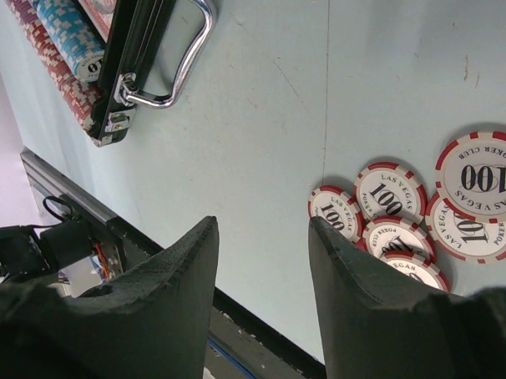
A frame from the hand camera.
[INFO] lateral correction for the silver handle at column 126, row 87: left
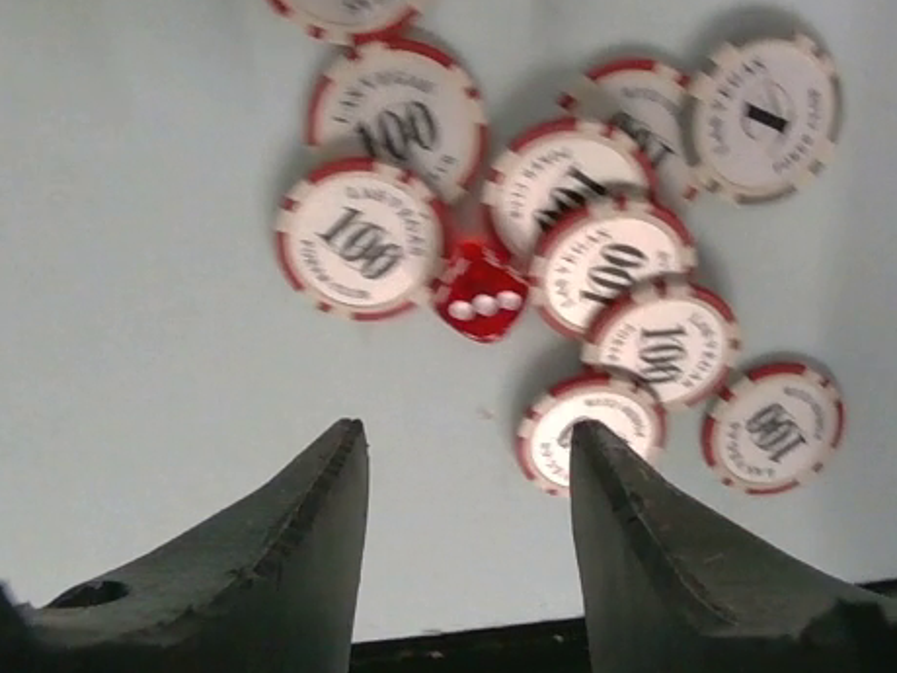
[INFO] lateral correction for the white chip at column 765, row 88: right
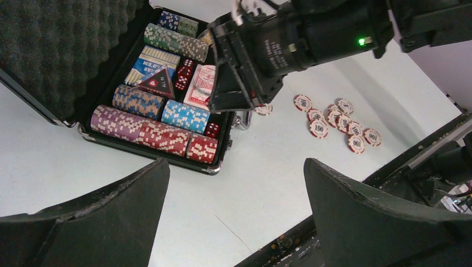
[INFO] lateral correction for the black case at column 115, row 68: left
